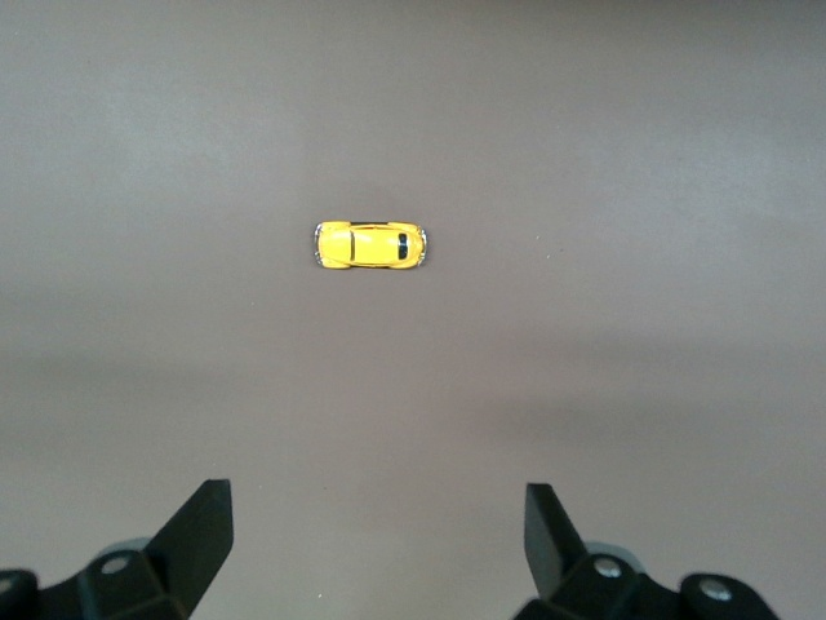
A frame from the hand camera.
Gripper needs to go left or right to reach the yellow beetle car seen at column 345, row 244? left
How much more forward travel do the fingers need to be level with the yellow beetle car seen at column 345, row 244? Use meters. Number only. 0.350
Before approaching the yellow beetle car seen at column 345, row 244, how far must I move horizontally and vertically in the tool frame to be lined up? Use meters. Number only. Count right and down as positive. [-0.057, -0.087]
